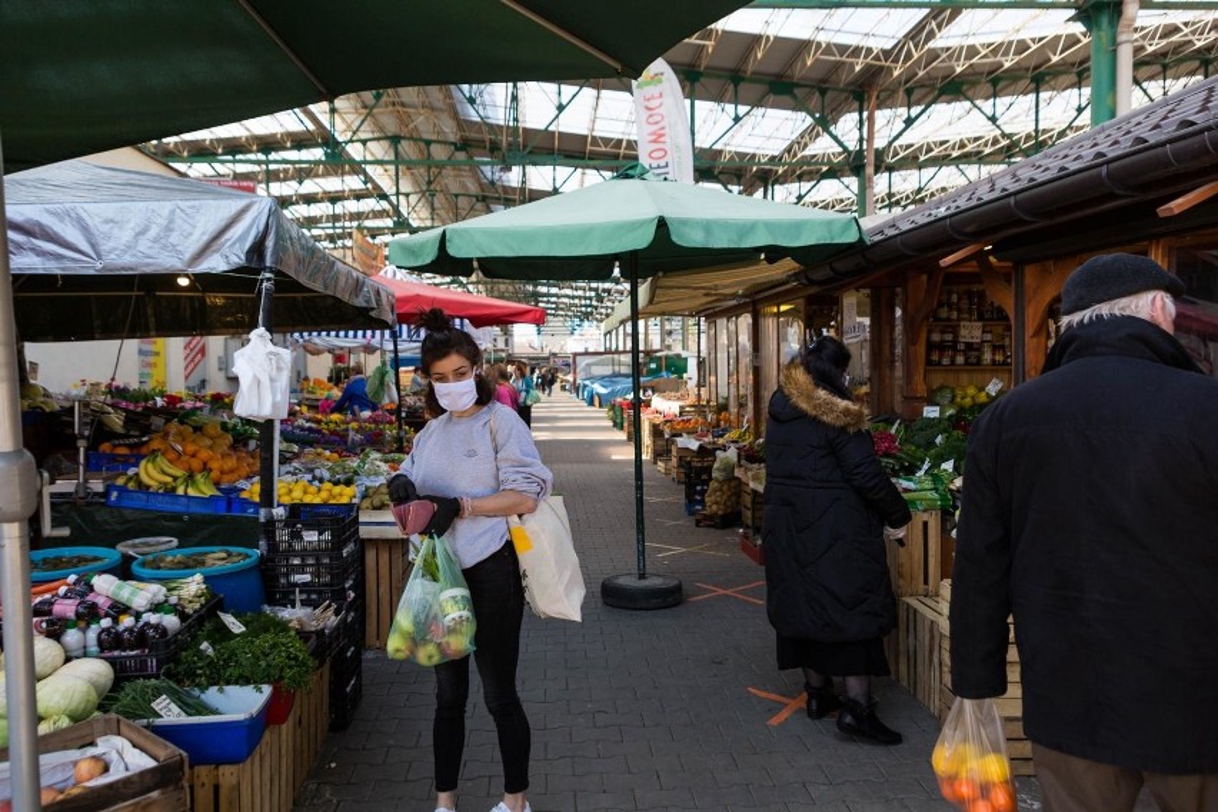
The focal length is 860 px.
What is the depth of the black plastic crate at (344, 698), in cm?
418.8
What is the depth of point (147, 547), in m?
4.859
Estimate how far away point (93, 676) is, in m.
2.992
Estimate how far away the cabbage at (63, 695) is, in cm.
282.4
